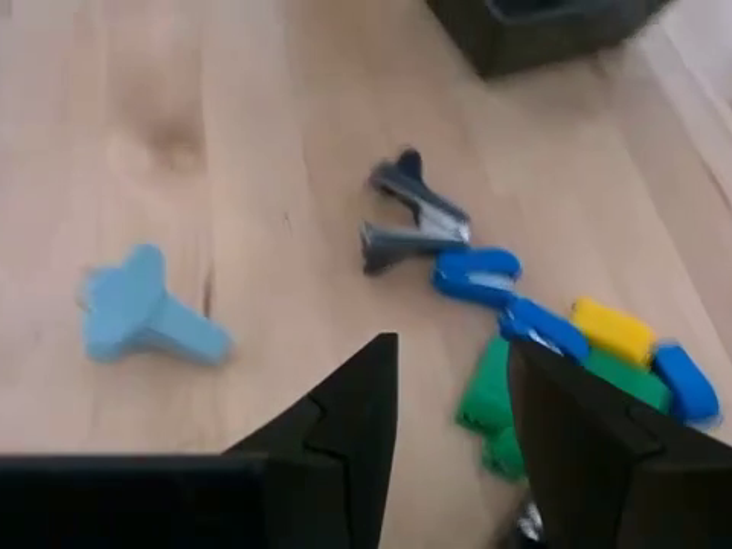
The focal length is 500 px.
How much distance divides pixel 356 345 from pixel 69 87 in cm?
19.3

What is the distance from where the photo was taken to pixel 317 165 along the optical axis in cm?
25.2

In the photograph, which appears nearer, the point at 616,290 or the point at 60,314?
the point at 60,314

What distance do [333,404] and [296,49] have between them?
0.26 metres

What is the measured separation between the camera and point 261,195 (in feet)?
0.79

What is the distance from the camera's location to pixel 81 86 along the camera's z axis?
0.850 ft

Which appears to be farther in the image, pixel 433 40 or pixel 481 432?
pixel 433 40

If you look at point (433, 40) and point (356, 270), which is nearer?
point (356, 270)

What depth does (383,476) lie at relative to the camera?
8.7 cm

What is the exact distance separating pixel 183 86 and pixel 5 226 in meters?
0.11

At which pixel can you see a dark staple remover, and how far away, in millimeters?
[423,240], 219 millimeters

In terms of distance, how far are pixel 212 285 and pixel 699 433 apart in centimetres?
19.3

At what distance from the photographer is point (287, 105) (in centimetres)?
26.7

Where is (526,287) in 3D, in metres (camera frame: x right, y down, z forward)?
(0.078, 0.006, 0.233)

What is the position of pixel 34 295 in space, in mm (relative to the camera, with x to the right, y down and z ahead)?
(-132, 8, 211)

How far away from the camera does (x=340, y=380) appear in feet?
0.26

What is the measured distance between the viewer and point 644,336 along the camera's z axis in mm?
206

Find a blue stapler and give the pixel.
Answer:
(478, 275)

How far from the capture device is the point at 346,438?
0.205 ft
